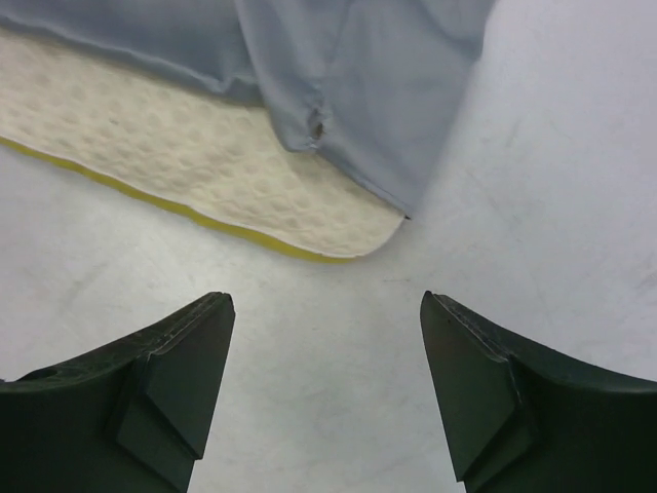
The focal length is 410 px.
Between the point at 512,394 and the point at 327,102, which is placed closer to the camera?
the point at 512,394

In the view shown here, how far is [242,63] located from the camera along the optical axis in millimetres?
231

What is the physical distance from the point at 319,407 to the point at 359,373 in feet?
0.139

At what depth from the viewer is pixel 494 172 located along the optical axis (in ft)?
1.082

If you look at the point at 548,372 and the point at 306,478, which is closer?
the point at 548,372

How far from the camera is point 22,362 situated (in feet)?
1.068

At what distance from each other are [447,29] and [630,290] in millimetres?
258

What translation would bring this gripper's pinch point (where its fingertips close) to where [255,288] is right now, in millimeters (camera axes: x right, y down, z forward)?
(-55, 16, 177)

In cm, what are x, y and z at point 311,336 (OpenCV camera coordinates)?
(-1.2, 7.4, 32.7)

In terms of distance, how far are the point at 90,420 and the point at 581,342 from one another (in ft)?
1.204

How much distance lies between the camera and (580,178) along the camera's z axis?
0.331 meters

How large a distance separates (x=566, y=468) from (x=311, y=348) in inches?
10.74

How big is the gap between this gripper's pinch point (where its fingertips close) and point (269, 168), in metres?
0.116

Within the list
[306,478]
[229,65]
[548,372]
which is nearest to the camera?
[548,372]

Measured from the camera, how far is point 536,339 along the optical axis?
0.329 m

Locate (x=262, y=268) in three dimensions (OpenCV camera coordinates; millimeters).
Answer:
(-52, 19, 327)

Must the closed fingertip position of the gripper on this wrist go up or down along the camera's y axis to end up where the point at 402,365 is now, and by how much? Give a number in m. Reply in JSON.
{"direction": "down", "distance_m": 0.079}

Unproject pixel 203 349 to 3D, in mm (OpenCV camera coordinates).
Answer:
(-36, 30, 118)

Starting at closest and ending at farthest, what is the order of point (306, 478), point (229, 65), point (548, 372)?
1. point (548, 372)
2. point (229, 65)
3. point (306, 478)

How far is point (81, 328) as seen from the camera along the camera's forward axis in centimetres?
32.6

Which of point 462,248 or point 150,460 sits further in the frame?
point 462,248

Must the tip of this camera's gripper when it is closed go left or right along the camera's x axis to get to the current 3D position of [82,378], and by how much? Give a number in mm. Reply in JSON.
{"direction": "left", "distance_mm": 40}

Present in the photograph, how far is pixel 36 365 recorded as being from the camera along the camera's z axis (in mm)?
326

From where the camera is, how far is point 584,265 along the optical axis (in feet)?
1.082

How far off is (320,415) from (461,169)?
0.230 metres

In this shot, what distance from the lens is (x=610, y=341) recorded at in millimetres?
329

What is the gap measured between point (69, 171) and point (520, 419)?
365 mm
